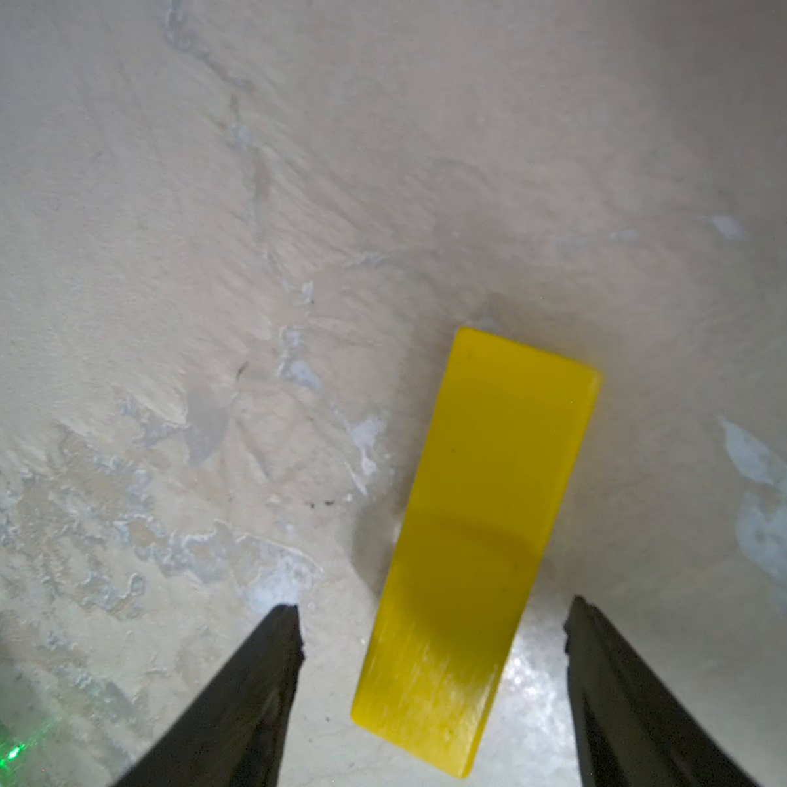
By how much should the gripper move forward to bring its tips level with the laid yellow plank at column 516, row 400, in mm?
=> 15 mm.
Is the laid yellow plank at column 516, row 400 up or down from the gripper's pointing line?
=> Up.
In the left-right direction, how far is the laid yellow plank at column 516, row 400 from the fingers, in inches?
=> 0.6 in to the right.
